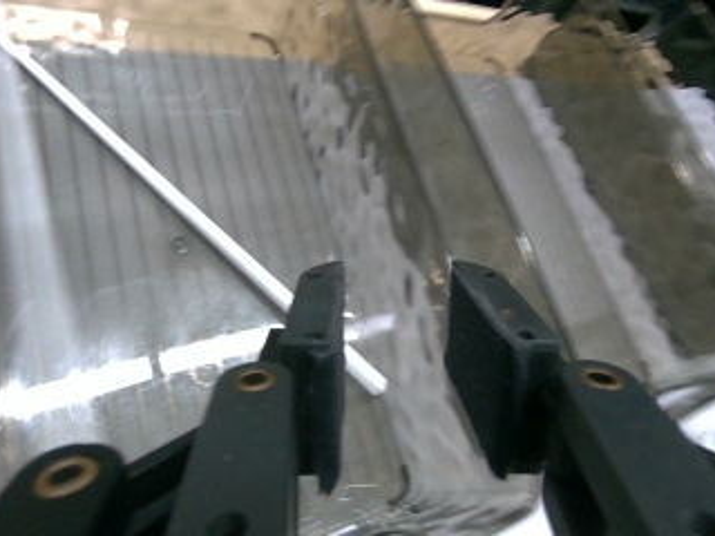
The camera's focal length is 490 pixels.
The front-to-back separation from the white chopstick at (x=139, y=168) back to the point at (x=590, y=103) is 10.7 cm.
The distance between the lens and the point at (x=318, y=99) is 23.9 cm.
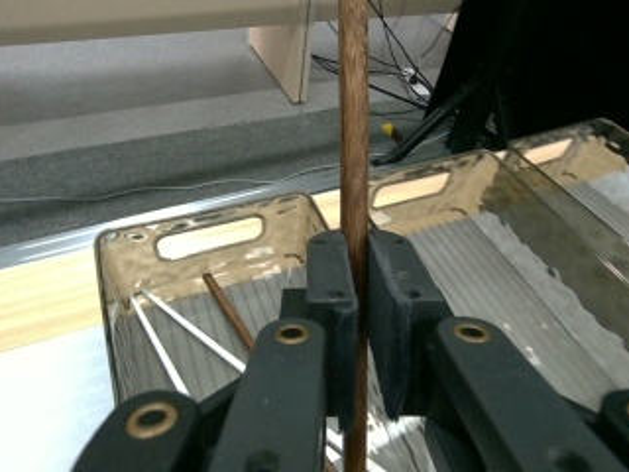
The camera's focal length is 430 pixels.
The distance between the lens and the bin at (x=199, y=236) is 32.6 cm.
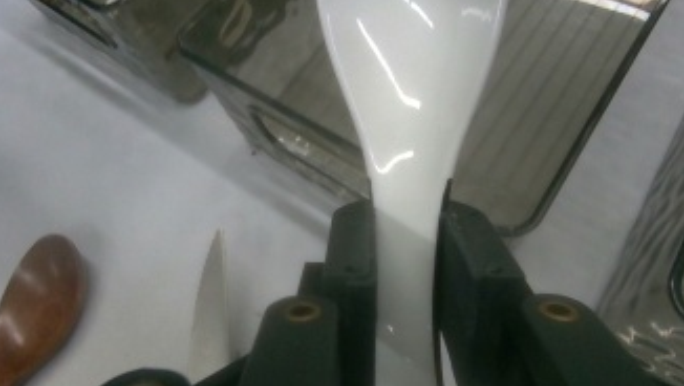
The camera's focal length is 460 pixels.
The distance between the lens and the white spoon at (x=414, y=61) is 9.2 cm.
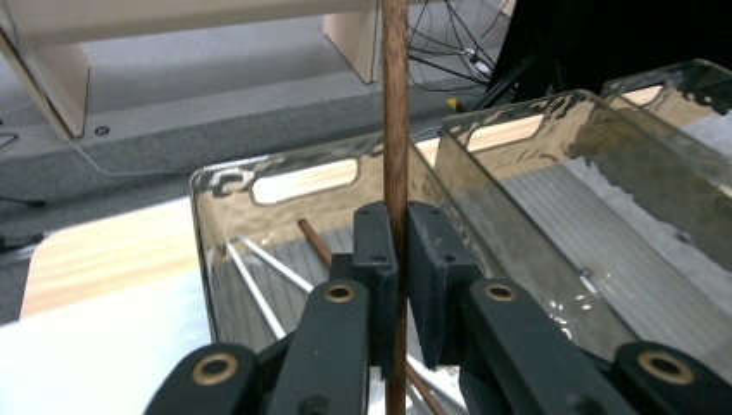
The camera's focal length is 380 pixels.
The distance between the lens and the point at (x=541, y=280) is 23.1 cm.
